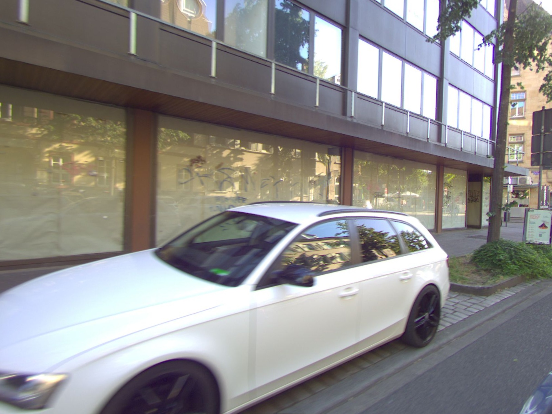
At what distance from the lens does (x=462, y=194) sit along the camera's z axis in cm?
1547

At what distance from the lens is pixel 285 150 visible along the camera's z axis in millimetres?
8824

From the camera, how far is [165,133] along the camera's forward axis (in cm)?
686

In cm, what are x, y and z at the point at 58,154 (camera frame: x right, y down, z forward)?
(-361, -84, 577)

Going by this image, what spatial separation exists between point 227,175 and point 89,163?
2764 mm

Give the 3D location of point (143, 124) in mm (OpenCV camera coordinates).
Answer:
(-2508, -1513, 6535)

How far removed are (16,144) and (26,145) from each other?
13 centimetres

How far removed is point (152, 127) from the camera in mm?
6660

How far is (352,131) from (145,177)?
16.0 ft

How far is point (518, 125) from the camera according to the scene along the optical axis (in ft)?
101

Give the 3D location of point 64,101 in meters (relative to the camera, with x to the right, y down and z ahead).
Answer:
(-3.53, -1.70, 5.80)

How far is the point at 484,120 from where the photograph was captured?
18.0 meters

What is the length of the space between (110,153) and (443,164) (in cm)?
1266

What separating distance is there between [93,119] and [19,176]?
1.42 metres

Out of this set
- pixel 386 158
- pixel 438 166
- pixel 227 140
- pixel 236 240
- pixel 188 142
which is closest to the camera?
pixel 236 240

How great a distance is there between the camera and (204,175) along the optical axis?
7405 millimetres

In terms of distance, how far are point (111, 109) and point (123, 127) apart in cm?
34

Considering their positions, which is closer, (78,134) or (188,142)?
(78,134)

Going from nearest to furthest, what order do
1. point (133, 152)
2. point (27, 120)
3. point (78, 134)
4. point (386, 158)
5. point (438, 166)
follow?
point (27, 120), point (78, 134), point (133, 152), point (386, 158), point (438, 166)

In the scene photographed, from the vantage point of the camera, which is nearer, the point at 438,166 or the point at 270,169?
the point at 270,169

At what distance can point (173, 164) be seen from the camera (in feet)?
23.0

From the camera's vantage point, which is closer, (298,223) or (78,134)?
(298,223)

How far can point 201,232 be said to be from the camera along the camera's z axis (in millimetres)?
3598
